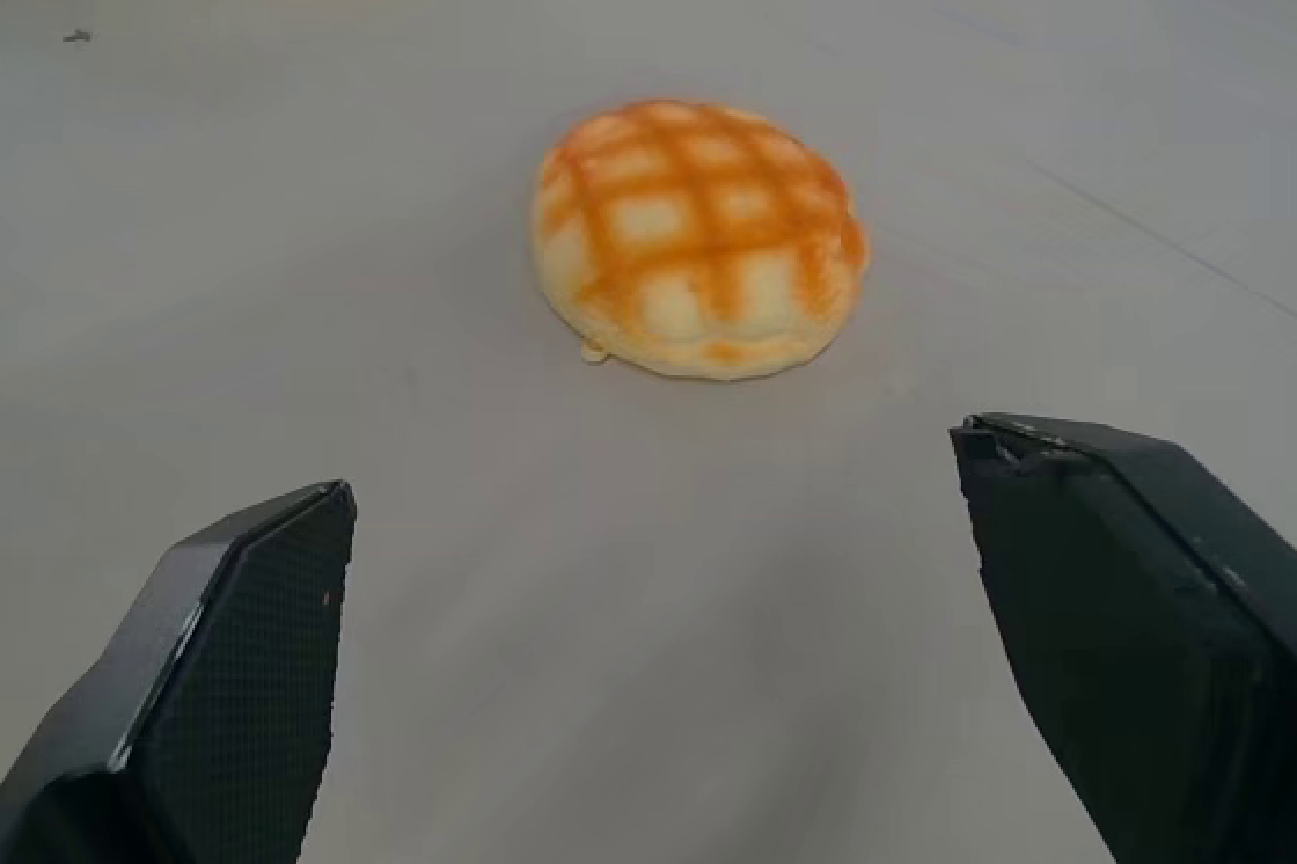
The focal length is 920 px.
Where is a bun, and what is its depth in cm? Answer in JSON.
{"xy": [700, 235], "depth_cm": 21.1}
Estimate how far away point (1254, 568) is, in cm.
6.2
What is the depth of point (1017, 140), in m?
0.294
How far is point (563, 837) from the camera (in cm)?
14.5
